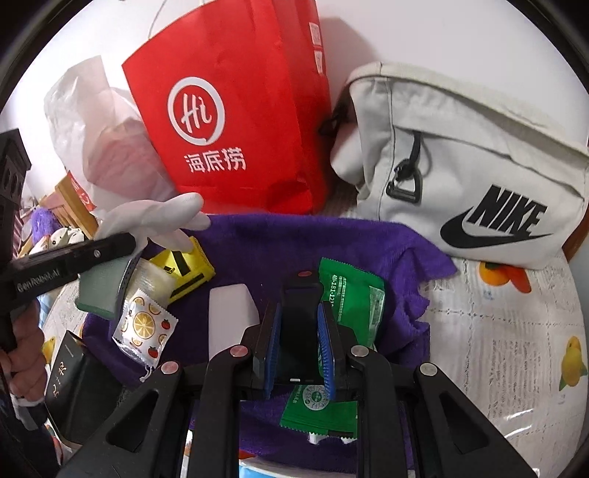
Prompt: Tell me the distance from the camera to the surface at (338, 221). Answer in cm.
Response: 21.6

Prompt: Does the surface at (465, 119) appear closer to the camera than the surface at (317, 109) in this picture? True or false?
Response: True

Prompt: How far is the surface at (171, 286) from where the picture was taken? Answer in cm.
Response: 19.6

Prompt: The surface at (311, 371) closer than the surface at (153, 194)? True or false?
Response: True

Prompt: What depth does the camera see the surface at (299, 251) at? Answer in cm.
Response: 23.4

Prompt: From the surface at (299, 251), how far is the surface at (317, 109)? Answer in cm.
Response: 15.5

